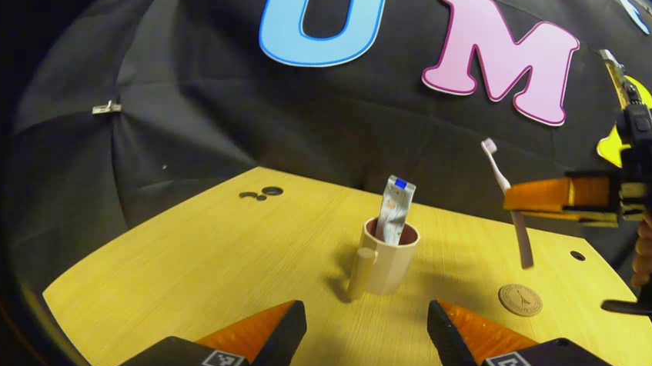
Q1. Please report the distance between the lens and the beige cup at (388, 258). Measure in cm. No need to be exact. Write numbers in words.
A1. Twenty-seven centimetres.

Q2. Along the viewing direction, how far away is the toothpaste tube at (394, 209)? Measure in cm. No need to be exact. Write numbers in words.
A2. Thirty centimetres.

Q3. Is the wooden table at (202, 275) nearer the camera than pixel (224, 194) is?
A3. Yes.

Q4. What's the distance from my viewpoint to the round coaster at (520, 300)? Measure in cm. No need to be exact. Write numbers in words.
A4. Twenty-seven centimetres.

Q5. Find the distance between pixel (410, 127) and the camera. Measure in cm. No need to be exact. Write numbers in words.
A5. Fifty centimetres.

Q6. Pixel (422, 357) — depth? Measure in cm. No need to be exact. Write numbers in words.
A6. Twenty centimetres.

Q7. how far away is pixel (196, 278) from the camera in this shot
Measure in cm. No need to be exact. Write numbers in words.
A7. Twenty-nine centimetres.

